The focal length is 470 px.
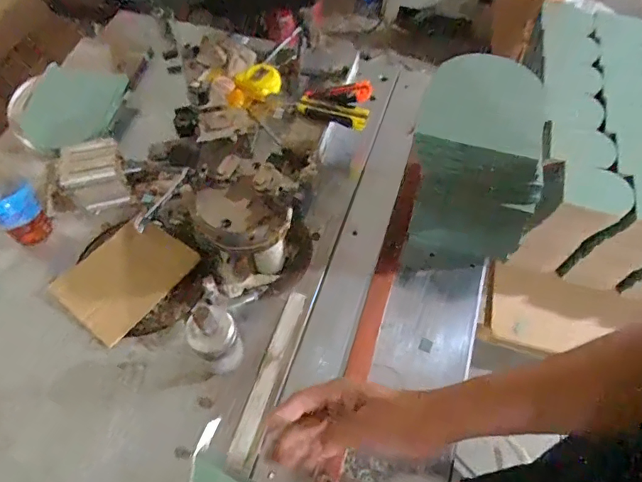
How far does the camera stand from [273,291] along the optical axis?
0.651 m

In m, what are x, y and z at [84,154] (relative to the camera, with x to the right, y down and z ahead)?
(-0.343, -0.125, 0.677)

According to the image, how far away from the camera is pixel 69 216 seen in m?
0.711

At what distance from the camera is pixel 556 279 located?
1.362 meters

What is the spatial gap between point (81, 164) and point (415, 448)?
22.65 inches

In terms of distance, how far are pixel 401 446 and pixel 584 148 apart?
3.808ft

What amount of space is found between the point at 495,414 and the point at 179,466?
360 mm

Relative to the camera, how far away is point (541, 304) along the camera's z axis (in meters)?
1.374

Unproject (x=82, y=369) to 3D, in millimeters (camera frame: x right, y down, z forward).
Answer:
(-307, 165, 599)

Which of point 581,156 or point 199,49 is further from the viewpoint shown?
point 581,156

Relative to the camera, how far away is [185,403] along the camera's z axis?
0.578 metres

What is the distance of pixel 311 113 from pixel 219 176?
9.83 inches

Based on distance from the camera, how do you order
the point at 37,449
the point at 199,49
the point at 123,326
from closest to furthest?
1. the point at 37,449
2. the point at 123,326
3. the point at 199,49

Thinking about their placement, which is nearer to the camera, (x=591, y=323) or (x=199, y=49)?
(x=199, y=49)

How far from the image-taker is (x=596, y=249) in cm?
128.0

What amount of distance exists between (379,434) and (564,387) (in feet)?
0.522

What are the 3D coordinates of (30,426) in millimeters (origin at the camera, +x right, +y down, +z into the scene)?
(-348, 223, 560)

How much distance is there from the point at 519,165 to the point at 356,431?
0.353m

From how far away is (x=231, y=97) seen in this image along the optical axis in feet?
2.638

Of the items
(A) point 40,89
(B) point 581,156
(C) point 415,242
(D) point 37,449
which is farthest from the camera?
(B) point 581,156

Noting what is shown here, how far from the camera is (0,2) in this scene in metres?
1.058

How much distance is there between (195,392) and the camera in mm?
582

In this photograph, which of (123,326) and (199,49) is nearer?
(123,326)
